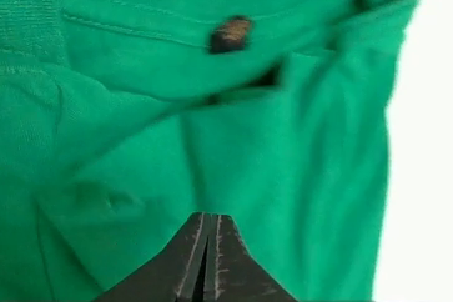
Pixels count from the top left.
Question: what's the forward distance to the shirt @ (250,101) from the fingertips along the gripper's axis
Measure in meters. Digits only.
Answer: 0.080

